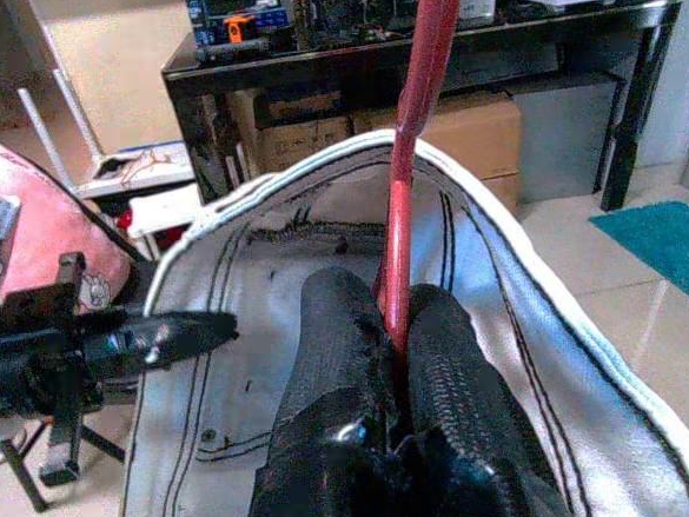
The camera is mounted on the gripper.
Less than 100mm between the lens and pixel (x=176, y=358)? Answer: Nope
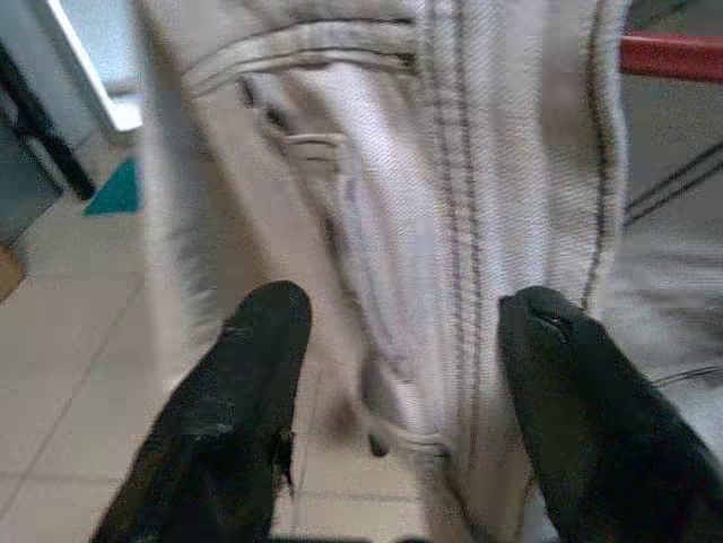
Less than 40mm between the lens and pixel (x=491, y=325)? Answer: Nope
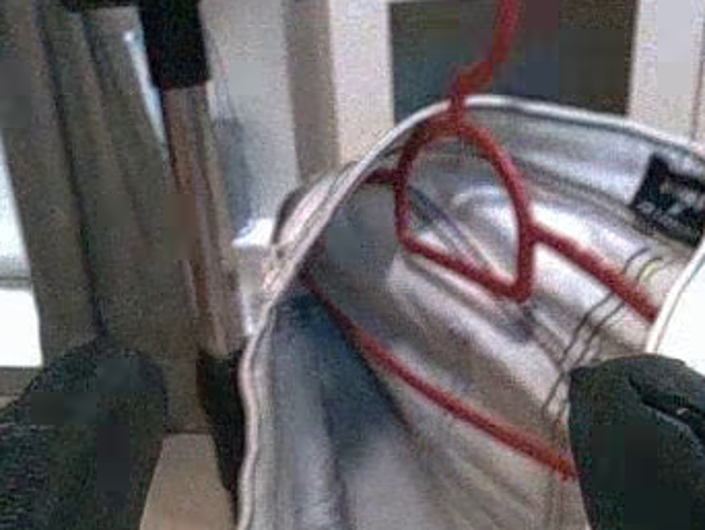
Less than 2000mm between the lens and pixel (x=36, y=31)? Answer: Yep
